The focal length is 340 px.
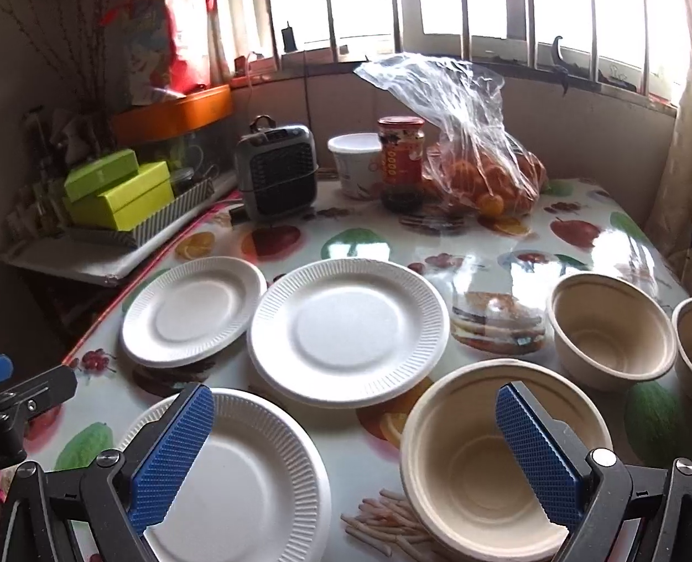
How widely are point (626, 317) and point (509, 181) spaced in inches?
10.37

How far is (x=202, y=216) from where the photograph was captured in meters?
0.56

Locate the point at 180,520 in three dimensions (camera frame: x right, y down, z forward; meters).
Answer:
(-0.112, 0.159, 0.167)

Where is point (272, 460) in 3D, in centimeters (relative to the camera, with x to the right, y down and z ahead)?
(-4.9, 11.8, 19.9)

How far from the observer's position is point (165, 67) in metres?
0.55

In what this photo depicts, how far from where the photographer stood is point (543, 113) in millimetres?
543

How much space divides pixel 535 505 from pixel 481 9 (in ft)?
2.81

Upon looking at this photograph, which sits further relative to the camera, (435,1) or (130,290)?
(435,1)

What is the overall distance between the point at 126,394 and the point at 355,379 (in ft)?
0.72

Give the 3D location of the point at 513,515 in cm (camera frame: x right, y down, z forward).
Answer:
(10.3, 14.5, 15.5)

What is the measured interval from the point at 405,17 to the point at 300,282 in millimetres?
652

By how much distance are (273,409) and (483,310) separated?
212mm

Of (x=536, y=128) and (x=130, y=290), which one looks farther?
(x=536, y=128)

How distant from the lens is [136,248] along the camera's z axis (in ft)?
1.65

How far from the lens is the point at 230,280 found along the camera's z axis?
38.6cm

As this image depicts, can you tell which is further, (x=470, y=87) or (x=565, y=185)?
(x=565, y=185)

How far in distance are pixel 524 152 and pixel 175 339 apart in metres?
0.55

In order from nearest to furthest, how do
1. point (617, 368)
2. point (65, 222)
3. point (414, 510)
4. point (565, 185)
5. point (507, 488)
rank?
point (414, 510) → point (507, 488) → point (617, 368) → point (565, 185) → point (65, 222)

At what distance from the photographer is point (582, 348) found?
0.815ft

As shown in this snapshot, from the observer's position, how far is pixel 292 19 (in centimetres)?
60.4

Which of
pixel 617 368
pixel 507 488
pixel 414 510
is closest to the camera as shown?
pixel 414 510

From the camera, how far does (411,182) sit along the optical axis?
466mm

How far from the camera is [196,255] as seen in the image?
446 millimetres
